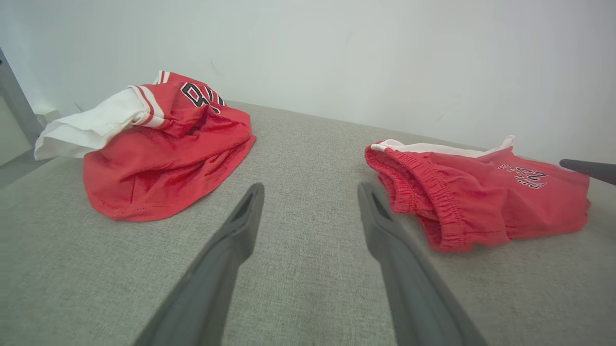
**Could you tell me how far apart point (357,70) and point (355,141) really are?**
about 28.3 centimetres

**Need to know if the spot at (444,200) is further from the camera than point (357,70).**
nope

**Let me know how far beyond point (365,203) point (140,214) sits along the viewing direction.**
about 10.7 centimetres

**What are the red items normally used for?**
Wearing as clothing

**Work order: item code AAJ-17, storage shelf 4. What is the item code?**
The item code is AAJ-17.

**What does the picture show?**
Two crumpled red and white garments lie on a grey surface against a pale wall, with a gripper's two dark fingers in the foreground.

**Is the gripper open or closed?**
The gripper is open.

